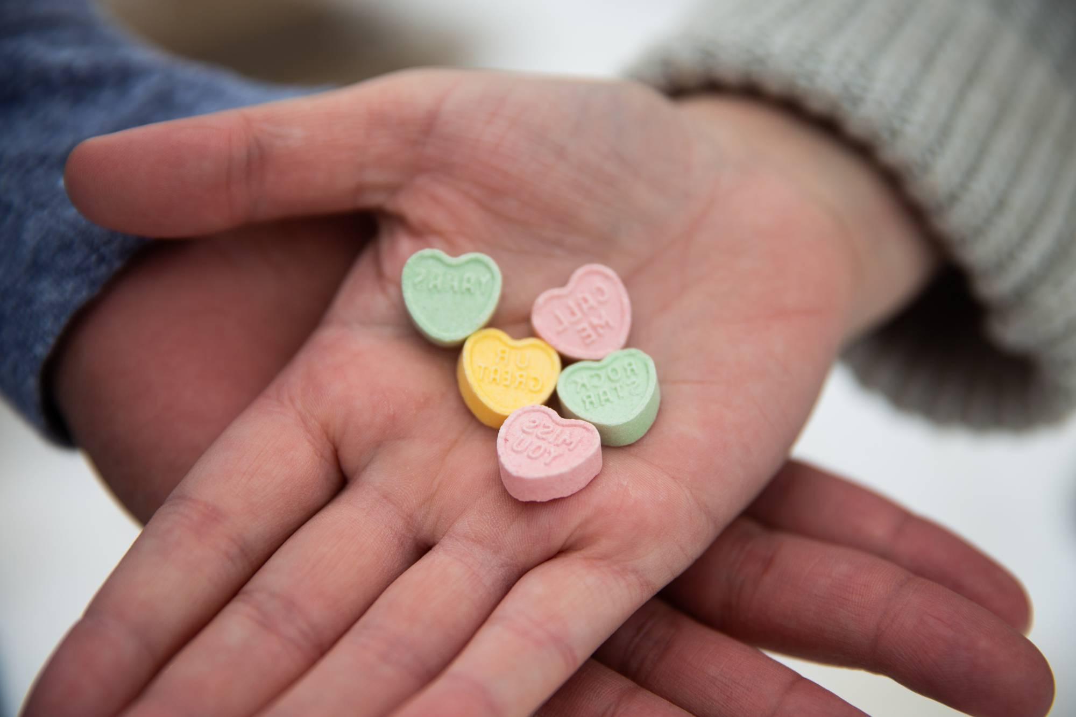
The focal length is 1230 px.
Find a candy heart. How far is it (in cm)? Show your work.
Position in the image: (546, 454)
Opposite edges: (497, 450), (600, 458)
Size in pixels = √((600 − 497)² + (458 − 450)²) = 103 px
Physical size ≈ 1.6 cm
Depth = focal length × physical size / size in pixels = 1230 × 1.6 / 103 = 19.1 cm
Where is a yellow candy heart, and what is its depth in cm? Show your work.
Position in the image: (504, 374)
Opposite edges: (459, 384), (559, 362)
Size in pixels = √((559 − 459)² + (384 − 362)²) = 102 px
Physical size ≈ 1.7 cm
Depth = focal length × physical size / size in pixels = 1230 × 1.7 / 102 = 20.5 cm
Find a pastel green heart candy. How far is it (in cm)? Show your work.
Position in the image: (450, 294)
Opposite edges: (403, 292), (499, 296)
Size in pixels = √((499 − 403)² + (296 − 292)²) = 96 px
Physical size ≈ 1.6 cm
Depth = focal length × physical size / size in pixels = 1230 × 1.6 / 96 = 20.5 cm
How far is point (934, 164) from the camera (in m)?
0.231
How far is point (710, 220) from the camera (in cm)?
22.1
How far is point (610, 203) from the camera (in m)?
0.215
